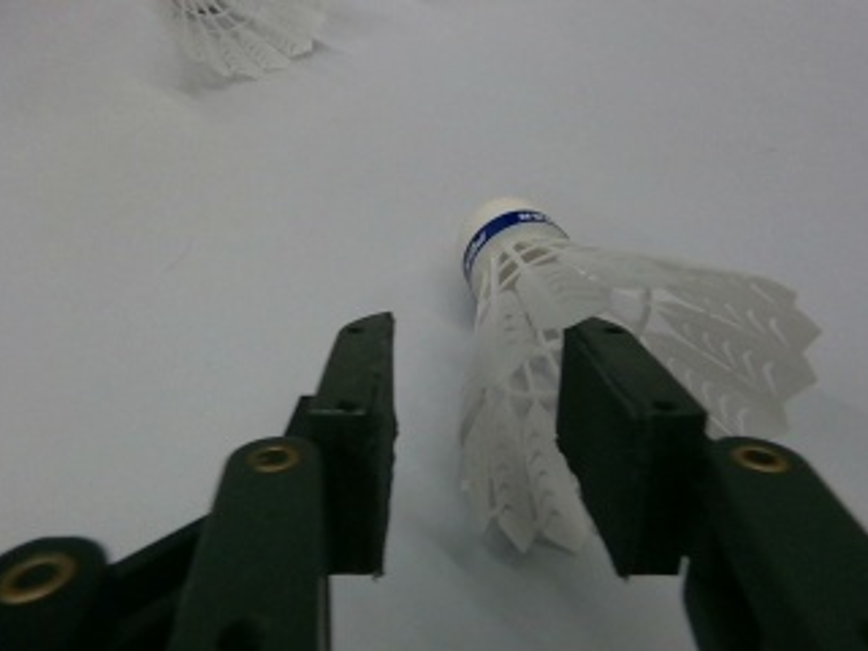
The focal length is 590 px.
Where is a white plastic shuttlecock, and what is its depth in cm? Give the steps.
Location: (240, 33)
Opposite edges: (177, 39), (313, 39)
Size in pixels = 313 − 177 = 136 px
Real size ≈ 5.6 cm
Distance = focal length × real size ÷ size in pixels = 590 × 5.6 ÷ 136 = 24.3 cm
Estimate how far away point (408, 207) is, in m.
0.18
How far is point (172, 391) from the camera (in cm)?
14.0
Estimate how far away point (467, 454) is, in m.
0.11
